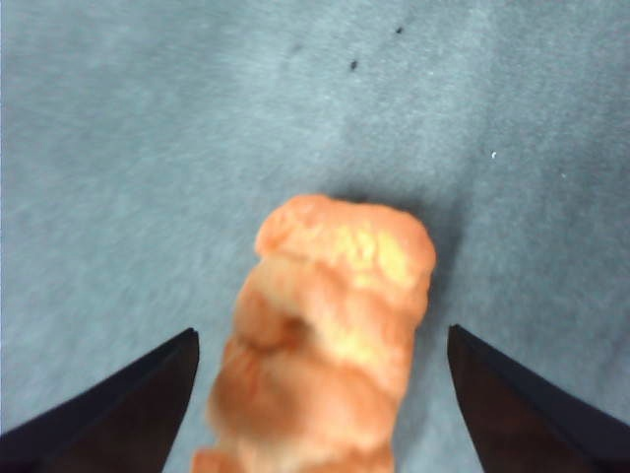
Q: How far are the pincers' tips from the bread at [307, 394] in millimeters? Number only.
A: 16
